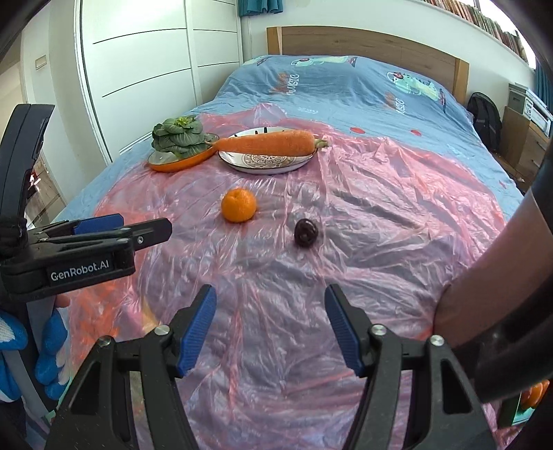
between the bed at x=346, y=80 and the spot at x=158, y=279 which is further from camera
The bed at x=346, y=80
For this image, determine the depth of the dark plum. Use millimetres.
220 millimeters
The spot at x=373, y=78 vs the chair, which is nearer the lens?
Chair not found
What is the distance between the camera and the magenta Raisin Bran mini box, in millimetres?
No magenta Raisin Bran mini box visible
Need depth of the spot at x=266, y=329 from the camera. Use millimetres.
173 millimeters
